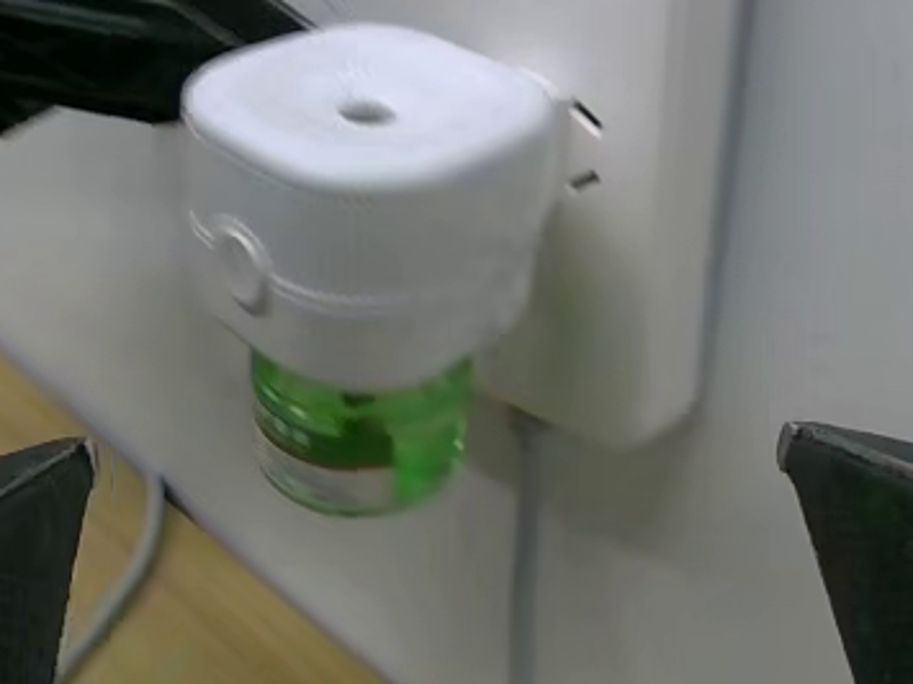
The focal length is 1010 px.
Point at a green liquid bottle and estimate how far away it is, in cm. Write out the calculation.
Location: (343, 451)
Endpoints: (258, 433), (461, 440)
Size in the image = √((461 − 258)² + (440 − 433)²) = 203 px
Real size ≈ 3.9 cm
Distance from the camera = focal length × real size / size in the image = 1010 × 3.9 / 203 = 19.4 cm
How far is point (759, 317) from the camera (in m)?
0.201
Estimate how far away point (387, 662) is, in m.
0.361
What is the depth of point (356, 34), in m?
0.189
